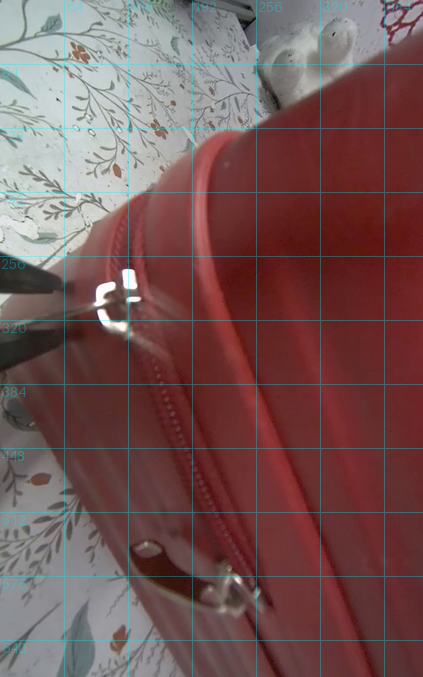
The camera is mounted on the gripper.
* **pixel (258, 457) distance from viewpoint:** 65 mm
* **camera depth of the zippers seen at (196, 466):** 76 mm
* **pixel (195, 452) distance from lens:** 74 mm
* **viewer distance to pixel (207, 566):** 95 mm
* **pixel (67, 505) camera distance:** 172 mm
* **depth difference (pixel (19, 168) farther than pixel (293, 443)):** 113 mm
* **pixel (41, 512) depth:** 164 mm
